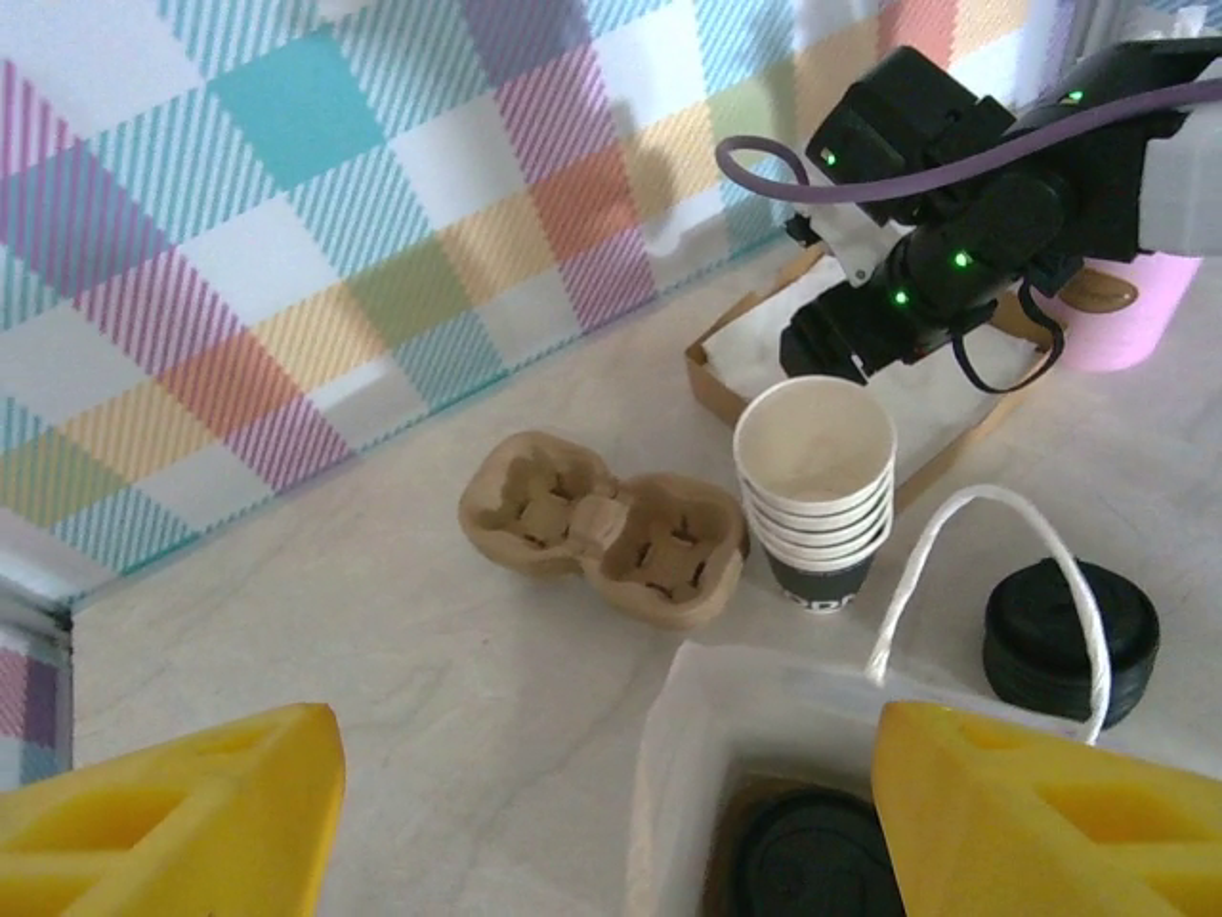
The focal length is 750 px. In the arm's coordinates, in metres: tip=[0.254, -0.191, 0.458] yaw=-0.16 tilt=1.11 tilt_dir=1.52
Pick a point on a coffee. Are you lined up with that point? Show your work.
Coffee: at (799, 866)
Spot straight below the gripper: below the picture
Error right in the picture ~ 0.027 m
Error up in the picture ~ 0.026 m
Picture right, in the arm's axes = (cos(yaw), sin(yaw)) = (cos(-0.16), sin(-0.16)) = (0.987, -0.159)
Picture up, in the arm's axes = (-sin(yaw), cos(yaw)) = (0.159, 0.987)
Move = error right * picture right + error up * picture up = 0.027 * (0.987, -0.159) + 0.026 * (0.159, 0.987) = (0.031, 0.021) m
Target = tip + move = (0.254, -0.191) + (0.031, 0.021) = (0.285, -0.170) m
Distance to move = sqrt(0.031**2 + 0.021**2) = 0.037 m
Lined up (within 0.02 m)? 0.037 >= 0.02, so no
